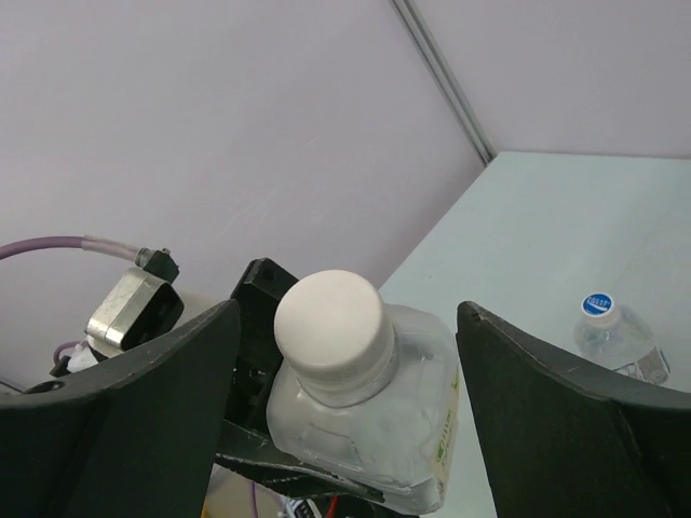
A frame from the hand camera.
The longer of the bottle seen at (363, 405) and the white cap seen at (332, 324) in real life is the bottle.
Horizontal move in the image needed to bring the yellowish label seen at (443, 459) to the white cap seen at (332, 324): left.
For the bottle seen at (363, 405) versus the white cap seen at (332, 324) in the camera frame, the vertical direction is down.
